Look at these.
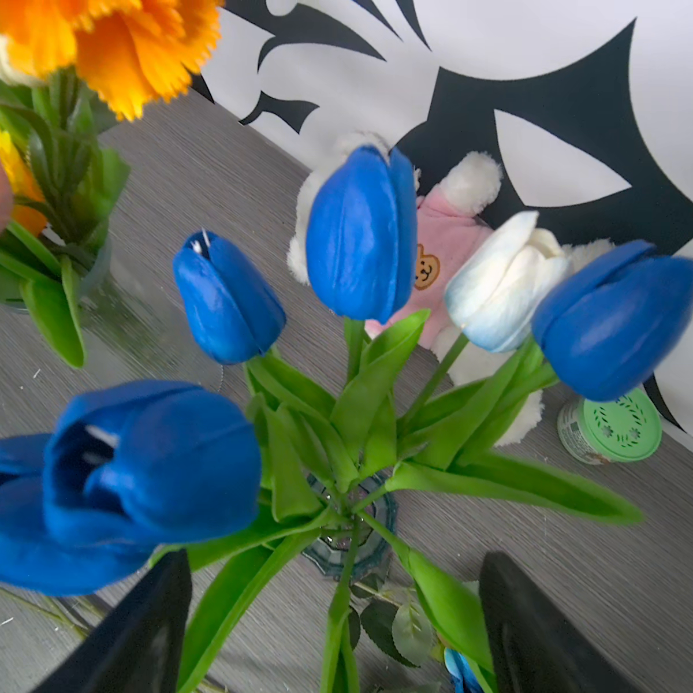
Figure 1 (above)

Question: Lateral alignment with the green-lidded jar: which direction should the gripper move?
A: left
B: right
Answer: B

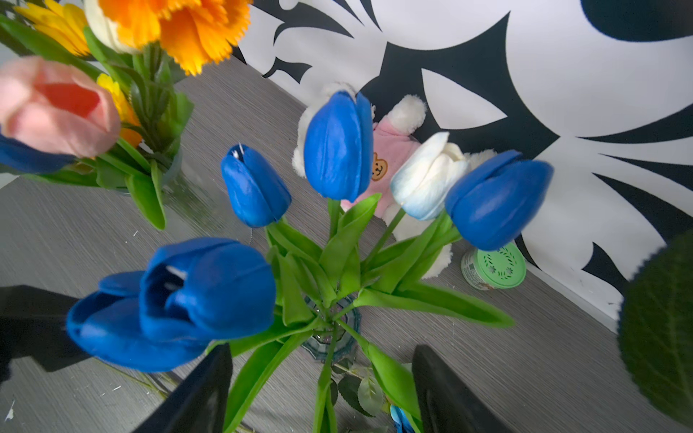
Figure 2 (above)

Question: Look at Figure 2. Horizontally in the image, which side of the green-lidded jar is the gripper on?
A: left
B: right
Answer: A

